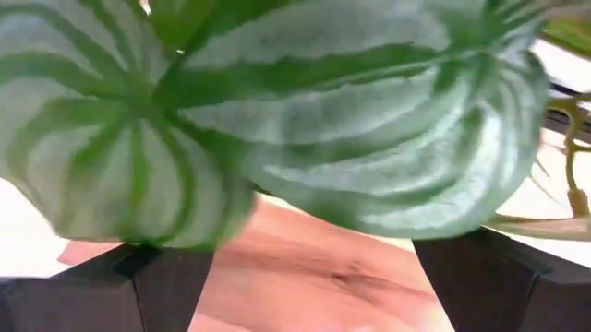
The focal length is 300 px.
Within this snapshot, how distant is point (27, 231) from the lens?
103 millimetres

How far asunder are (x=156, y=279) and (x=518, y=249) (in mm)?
83

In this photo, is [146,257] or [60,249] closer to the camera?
[146,257]

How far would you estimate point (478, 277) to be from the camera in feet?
0.240

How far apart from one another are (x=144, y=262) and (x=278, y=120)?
41 mm

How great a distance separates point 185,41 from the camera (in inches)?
2.17

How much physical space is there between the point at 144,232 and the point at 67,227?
0.058ft

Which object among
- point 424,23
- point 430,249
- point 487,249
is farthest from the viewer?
point 430,249

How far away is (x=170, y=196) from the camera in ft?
0.206

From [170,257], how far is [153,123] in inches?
1.29

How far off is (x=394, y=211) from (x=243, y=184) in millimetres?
31

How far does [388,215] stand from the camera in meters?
0.061

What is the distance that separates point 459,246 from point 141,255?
79 millimetres

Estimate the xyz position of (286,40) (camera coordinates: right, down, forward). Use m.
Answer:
(-0.001, -0.022, 0.052)

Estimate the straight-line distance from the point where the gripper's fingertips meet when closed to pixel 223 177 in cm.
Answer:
5.6

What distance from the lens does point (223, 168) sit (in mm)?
61

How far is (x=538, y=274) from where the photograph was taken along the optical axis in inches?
2.32

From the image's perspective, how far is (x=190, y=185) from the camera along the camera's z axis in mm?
63

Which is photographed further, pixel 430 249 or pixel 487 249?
pixel 430 249

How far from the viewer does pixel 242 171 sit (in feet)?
0.198

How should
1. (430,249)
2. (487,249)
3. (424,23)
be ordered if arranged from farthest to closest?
(430,249) > (487,249) > (424,23)

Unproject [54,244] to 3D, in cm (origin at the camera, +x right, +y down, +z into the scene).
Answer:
(-8.2, 2.7, 10.2)

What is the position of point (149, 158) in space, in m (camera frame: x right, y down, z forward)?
(-0.029, -0.001, 0.061)

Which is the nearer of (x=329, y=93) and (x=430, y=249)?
(x=329, y=93)

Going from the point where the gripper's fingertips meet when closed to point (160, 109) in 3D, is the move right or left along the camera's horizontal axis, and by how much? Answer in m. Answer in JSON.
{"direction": "left", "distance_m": 0.037}

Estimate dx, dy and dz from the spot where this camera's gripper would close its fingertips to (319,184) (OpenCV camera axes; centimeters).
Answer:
(-0.6, -1.5, -5.1)
